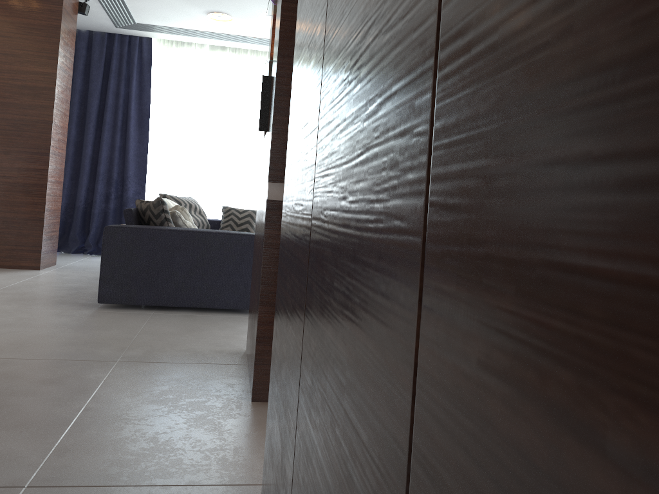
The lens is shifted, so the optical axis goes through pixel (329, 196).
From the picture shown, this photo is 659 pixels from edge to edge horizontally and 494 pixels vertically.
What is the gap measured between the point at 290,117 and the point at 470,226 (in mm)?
1056

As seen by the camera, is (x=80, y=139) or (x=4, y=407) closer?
(x=4, y=407)

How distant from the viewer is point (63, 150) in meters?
5.27

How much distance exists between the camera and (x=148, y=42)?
262 inches

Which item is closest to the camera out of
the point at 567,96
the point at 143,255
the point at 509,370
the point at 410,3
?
the point at 567,96

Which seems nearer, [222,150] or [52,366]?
[52,366]

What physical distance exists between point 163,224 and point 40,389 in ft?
5.75

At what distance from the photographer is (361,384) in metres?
0.47

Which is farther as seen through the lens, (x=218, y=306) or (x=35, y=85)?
(x=35, y=85)

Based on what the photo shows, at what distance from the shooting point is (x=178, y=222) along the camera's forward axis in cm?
382

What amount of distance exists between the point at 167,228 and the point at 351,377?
313 centimetres

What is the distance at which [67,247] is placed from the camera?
6427mm

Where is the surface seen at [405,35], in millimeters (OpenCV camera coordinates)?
(57, -120, 423)

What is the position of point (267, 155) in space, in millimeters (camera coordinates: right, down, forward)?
(-234, -152, 2138)

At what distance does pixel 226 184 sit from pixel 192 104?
40.7 inches

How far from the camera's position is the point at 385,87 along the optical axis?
1.55 ft

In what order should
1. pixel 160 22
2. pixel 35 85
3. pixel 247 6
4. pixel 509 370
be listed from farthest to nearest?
pixel 160 22 → pixel 247 6 → pixel 35 85 → pixel 509 370

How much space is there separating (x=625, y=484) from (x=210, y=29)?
642cm

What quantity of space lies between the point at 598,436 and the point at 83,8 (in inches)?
240

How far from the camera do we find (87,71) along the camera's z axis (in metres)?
6.56

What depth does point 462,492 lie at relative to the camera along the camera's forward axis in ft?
0.88

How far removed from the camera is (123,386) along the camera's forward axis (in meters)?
2.03

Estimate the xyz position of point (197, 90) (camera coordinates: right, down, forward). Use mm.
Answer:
(-1583, -1269, 6806)
